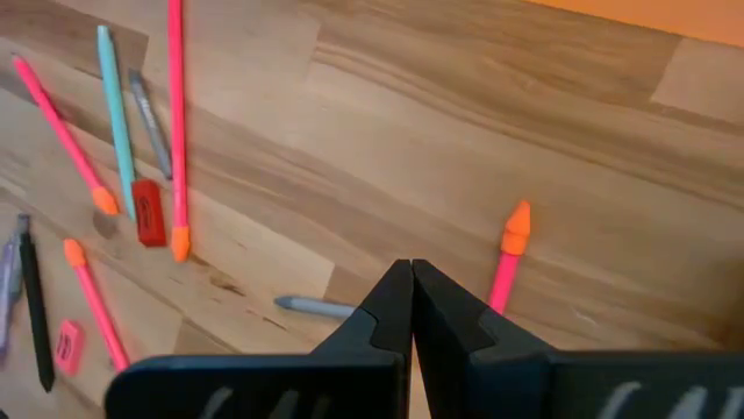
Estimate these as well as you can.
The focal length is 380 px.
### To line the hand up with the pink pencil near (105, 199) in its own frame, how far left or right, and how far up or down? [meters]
left 0.224 metres, down 0.039 metres

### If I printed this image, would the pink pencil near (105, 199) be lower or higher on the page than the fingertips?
higher

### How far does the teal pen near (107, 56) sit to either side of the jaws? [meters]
left 0.213 metres

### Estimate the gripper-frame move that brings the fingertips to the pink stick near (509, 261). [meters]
right 0.052 metres, down 0.032 metres, forward 0.066 metres

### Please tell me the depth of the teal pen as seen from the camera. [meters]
0.277 metres

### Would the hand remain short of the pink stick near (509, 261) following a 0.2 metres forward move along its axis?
no

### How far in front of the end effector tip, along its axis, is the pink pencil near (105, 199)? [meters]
0.177 metres

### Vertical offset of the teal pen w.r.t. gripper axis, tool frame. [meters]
up 0.065 metres

